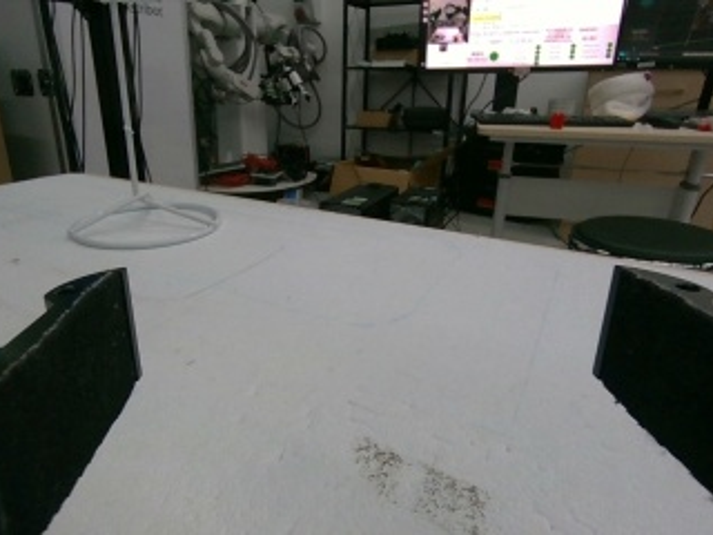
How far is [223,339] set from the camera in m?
0.257

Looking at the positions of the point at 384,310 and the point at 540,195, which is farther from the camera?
the point at 540,195

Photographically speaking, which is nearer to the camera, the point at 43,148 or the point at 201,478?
the point at 201,478

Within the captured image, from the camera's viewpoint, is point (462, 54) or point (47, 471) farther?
point (462, 54)

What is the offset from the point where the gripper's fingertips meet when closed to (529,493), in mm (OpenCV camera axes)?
(60, 71, 59)

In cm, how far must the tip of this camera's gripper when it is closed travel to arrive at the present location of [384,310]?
18.8

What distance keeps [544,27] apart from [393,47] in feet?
4.433

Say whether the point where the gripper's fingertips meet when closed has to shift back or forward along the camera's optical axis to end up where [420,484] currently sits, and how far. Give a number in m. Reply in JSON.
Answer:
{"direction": "forward", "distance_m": 0.059}

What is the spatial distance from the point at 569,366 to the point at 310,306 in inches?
5.70

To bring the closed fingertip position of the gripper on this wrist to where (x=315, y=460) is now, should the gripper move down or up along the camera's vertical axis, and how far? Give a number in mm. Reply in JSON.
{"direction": "down", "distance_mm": 66}

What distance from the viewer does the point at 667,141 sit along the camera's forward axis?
1.268m

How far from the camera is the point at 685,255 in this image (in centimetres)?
97.7

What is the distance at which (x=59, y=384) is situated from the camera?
0.194 ft

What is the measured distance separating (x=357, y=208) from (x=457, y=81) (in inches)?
62.64

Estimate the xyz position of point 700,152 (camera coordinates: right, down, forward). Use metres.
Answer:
(1.071, -0.359, 1.606)

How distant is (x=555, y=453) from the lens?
191 mm

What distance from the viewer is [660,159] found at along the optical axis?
2416 millimetres

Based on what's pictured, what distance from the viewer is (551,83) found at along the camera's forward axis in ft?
9.192

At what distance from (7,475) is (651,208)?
1969mm

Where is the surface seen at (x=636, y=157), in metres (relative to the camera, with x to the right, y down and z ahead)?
(1.340, -0.532, 2.449)

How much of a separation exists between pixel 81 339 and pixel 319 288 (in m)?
0.263

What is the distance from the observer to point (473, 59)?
1640 millimetres

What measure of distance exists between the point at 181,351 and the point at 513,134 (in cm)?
127.0

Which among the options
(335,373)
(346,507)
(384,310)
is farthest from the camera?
(384,310)

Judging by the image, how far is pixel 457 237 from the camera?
1.437ft

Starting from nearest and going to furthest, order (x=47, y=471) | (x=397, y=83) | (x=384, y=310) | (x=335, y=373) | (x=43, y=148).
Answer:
(x=47, y=471), (x=335, y=373), (x=384, y=310), (x=43, y=148), (x=397, y=83)

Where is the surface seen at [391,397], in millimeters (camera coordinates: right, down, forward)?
(15, 58, 218)
